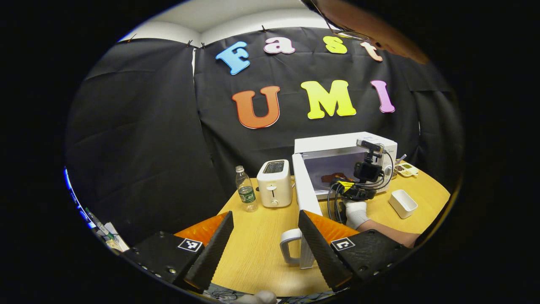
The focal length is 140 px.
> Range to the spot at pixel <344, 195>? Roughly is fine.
31 centimetres
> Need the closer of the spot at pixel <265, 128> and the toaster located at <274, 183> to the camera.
the toaster located at <274, 183>
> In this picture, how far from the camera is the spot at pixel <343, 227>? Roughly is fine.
9 centimetres
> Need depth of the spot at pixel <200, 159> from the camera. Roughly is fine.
74 centimetres
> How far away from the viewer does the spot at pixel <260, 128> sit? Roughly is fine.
80 centimetres
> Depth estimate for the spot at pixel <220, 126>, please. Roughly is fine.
78 centimetres
